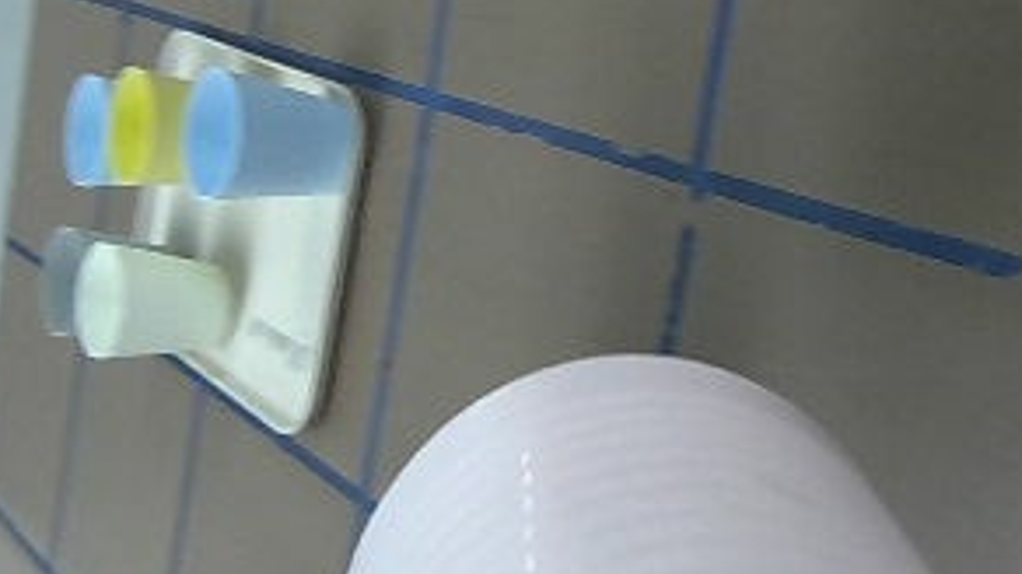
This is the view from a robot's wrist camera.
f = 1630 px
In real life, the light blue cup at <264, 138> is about 9.9 centimeters long.
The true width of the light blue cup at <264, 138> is 6.5 centimeters.
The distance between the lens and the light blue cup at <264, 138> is 92.9 centimeters.
